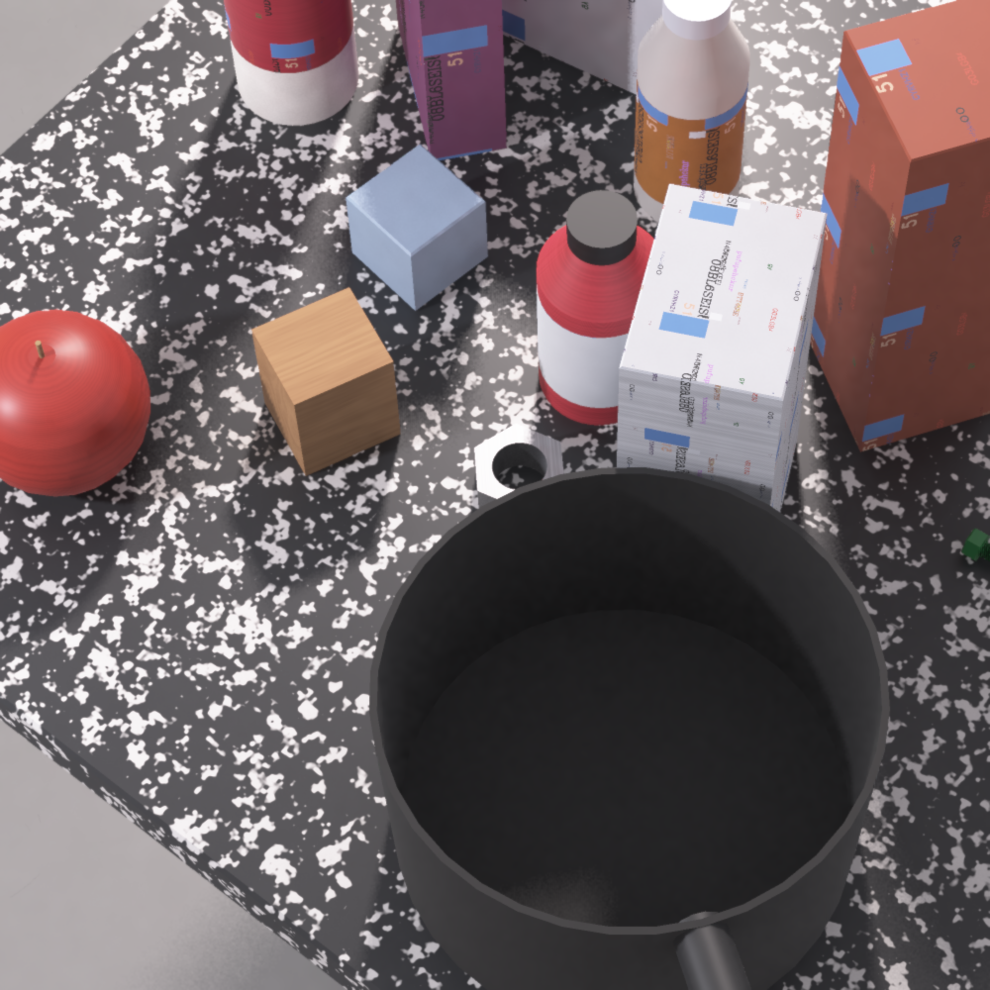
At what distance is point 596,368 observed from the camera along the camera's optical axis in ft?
4.000

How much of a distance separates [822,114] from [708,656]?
0.999 ft

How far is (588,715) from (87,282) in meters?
0.328

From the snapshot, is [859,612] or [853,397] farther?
[853,397]

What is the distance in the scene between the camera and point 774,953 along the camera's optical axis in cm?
108.4

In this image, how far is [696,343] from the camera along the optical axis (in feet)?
3.519

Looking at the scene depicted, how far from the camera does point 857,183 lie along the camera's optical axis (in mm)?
1137

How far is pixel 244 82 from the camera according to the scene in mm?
1342

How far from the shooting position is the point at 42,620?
121.6 centimetres

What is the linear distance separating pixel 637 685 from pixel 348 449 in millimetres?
174

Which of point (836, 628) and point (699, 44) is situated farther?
point (699, 44)

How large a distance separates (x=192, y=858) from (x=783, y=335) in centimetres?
33.7

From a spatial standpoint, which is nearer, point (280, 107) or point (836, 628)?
point (836, 628)

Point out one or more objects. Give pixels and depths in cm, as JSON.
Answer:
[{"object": "cube", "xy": [418, 227], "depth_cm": 126.2}, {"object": "bottle", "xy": [690, 102], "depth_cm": 123.2}]

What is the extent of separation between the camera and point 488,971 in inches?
43.39

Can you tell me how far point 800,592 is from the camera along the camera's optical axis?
1.128m

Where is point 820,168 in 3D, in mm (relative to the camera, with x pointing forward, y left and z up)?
(1330, -156, 157)

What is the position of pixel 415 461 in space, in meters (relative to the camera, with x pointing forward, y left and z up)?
(1.252, 0.036, 0.015)
